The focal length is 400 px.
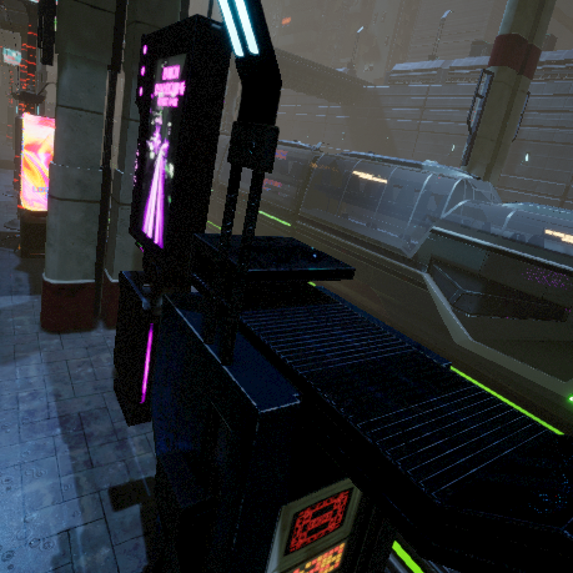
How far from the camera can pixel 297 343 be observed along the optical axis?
2.72 metres

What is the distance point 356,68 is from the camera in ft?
180

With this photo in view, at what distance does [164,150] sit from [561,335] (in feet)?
31.5

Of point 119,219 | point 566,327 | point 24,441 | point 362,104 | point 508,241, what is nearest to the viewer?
point 24,441

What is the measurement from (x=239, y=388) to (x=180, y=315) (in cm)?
94

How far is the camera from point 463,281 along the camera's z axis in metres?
11.5

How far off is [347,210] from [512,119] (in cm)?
2430

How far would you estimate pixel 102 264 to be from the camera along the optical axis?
30.0 feet

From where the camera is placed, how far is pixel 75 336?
881 cm

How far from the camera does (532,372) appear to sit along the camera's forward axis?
34.3ft

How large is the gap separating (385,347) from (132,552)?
4085 millimetres

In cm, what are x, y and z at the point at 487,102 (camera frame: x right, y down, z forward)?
(751, -692, 1454)

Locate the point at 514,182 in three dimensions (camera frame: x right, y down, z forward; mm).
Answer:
(15260, -7048, 26561)

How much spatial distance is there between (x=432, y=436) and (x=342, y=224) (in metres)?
13.3

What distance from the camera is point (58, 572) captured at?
14.8 ft

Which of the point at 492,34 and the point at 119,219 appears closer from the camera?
the point at 119,219

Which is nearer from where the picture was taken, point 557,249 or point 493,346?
point 493,346

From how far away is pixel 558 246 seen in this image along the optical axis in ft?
39.0

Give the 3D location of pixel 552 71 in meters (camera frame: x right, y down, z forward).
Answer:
(16.89, -13.73, 24.62)

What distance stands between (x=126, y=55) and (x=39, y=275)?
22.7 feet

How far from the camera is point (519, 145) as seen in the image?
2630cm

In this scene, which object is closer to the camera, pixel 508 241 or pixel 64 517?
pixel 64 517

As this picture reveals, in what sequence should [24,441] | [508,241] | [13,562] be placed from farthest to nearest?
1. [508,241]
2. [24,441]
3. [13,562]
